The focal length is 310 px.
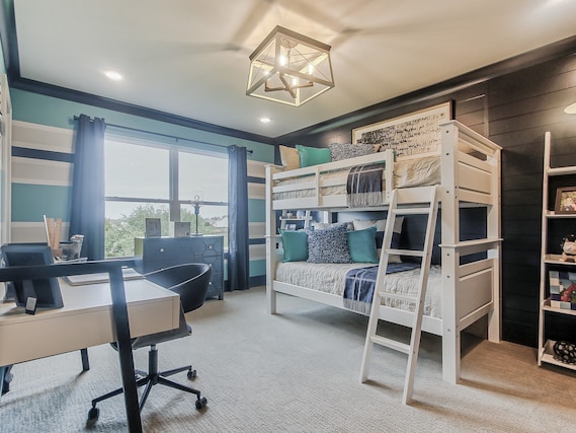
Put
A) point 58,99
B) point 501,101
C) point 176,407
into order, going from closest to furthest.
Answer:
point 176,407
point 501,101
point 58,99

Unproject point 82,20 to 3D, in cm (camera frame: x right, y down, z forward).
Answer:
(-146, -139, 220)

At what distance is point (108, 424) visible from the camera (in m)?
1.63

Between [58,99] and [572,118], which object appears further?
[58,99]

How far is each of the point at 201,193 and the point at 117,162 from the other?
1155mm

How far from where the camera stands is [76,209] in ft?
10.9

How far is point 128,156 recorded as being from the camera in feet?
13.0

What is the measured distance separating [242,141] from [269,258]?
224 cm

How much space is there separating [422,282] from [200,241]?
9.80 ft

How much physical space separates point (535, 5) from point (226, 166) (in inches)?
153

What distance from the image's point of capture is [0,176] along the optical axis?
212 centimetres

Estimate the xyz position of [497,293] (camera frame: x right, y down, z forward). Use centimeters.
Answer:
(187, 69, 270)

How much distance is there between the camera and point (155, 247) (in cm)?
376

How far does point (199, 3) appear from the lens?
79.4 inches

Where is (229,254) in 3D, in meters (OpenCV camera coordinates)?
(-0.89, 0.57, 4.67)

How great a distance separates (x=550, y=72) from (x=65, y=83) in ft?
14.8

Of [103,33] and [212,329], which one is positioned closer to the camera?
[103,33]

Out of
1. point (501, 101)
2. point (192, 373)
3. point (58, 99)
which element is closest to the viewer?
point (192, 373)

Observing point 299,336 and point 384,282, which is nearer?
point 384,282

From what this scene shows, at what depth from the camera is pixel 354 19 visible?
2.15m

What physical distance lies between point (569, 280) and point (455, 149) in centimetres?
135

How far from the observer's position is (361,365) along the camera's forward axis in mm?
2061

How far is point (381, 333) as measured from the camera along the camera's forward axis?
9.46 ft
